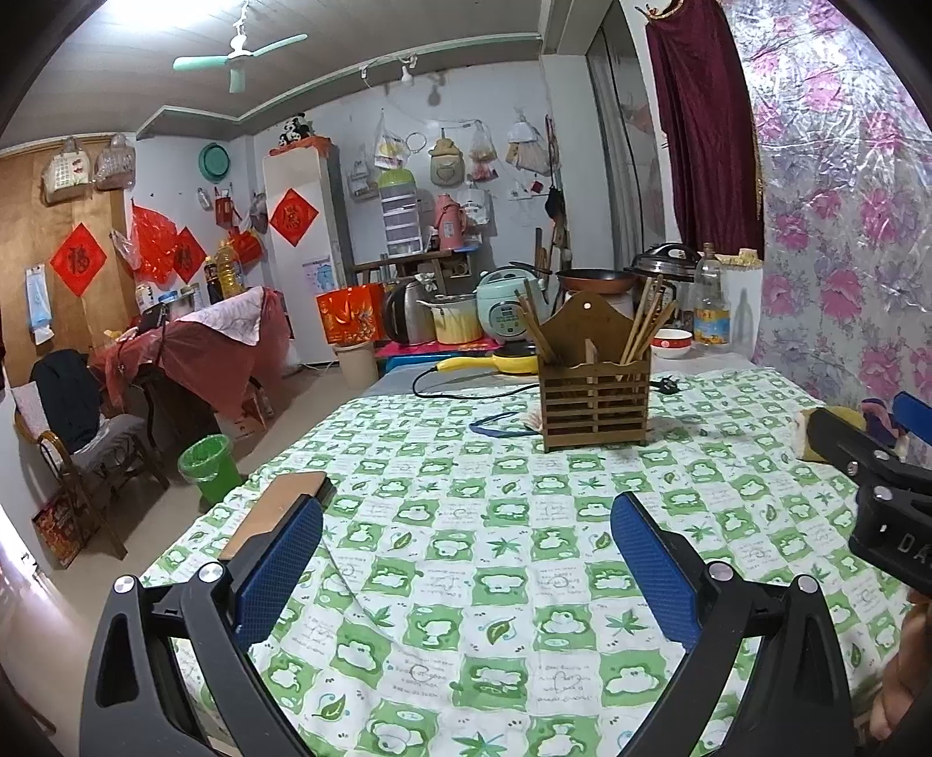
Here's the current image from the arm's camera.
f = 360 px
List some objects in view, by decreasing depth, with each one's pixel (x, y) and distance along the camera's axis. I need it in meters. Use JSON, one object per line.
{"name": "clear glass bottle", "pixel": [229, 269], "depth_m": 1.479}
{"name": "silver electric kettle", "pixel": [406, 321], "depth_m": 1.179}
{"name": "green trash can", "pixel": [209, 463], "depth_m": 1.082}
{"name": "red and white bowl", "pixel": [667, 343], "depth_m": 0.762}
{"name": "clear glass bottle", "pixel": [712, 317], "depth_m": 0.754}

